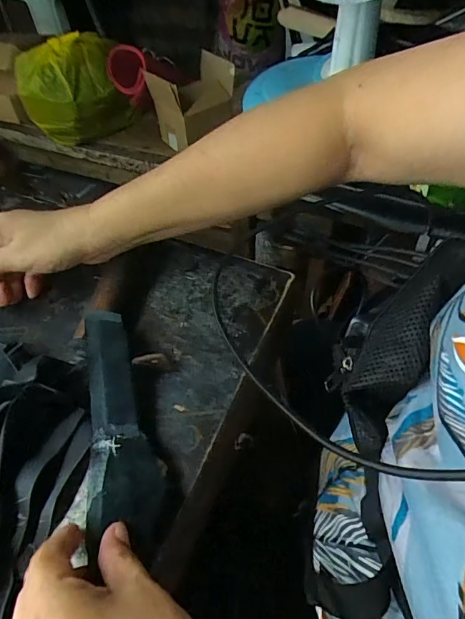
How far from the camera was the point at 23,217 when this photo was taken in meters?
0.35

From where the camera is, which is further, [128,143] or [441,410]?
[128,143]

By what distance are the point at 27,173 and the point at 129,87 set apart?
0.50 meters

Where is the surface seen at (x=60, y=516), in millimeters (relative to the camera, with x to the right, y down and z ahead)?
(-105, 127, 258)

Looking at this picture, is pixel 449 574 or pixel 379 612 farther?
pixel 379 612

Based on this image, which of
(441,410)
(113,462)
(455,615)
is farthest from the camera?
(113,462)

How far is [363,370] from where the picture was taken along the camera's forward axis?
1.107 feet

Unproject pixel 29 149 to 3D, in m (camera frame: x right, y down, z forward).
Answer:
(-0.583, -0.461, 1.211)

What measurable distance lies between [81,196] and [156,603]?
124.6cm

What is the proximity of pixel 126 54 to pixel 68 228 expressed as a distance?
2.645ft

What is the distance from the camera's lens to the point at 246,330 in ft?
1.16

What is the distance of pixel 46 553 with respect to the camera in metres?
0.20

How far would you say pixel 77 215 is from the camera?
0.34m

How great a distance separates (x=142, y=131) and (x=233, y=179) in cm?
81.7

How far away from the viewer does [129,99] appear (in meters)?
1.01

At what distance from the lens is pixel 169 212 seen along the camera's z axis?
341mm

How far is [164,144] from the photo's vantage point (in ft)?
3.46

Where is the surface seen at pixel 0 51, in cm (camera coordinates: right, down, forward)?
(-55.5, -61.7, 100.8)

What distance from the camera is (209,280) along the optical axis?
1.285ft

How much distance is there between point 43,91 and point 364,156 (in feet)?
2.92

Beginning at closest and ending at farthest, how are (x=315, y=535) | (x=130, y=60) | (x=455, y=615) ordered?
(x=455, y=615)
(x=315, y=535)
(x=130, y=60)

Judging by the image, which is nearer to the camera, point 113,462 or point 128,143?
point 113,462

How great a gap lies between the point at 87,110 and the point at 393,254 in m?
0.90
